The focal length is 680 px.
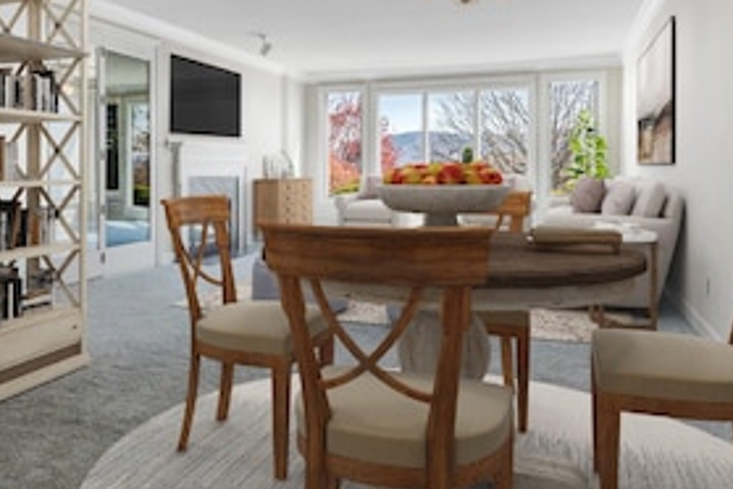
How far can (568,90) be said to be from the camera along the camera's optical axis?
973 cm

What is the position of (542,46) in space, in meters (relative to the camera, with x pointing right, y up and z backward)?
(2.11, 2.49, -8.46)

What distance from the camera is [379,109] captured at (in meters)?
10.4

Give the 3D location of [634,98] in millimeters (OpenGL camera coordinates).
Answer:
(2912, 1666, -7808)

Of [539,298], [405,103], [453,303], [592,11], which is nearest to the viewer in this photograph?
[453,303]

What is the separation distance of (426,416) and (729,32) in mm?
3060

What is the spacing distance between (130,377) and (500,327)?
1801 millimetres

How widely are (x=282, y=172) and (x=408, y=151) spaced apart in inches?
81.0

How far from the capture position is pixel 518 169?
33.3 feet

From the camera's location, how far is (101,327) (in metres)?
4.22

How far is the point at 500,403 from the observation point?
164 cm

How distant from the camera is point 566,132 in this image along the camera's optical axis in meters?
9.78

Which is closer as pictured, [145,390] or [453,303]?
[453,303]

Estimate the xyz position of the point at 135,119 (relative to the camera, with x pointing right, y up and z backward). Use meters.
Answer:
(-2.38, 1.28, -6.55)

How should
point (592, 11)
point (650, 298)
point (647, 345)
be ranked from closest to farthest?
point (647, 345) < point (650, 298) < point (592, 11)

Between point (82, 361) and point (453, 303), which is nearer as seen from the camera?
point (453, 303)

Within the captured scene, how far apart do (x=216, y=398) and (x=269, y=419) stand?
314 mm

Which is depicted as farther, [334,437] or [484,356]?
[484,356]

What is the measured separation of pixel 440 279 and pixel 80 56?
268 centimetres

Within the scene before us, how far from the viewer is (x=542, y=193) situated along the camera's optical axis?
32.6 feet

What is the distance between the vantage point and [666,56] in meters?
5.42

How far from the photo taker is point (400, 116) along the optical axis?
10.4 meters

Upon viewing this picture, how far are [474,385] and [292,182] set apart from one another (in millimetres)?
7495
